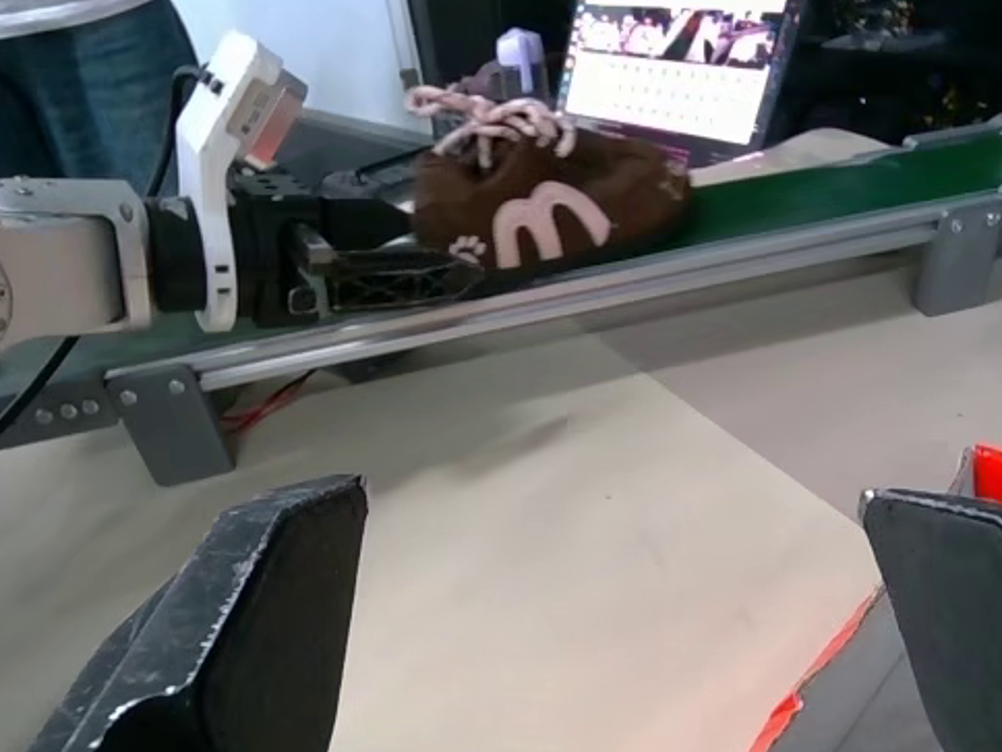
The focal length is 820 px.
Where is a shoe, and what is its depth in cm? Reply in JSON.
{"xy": [522, 195], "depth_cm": 40.6}
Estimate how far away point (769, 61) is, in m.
0.745
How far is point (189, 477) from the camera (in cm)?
42.9
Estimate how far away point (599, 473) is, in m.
0.422
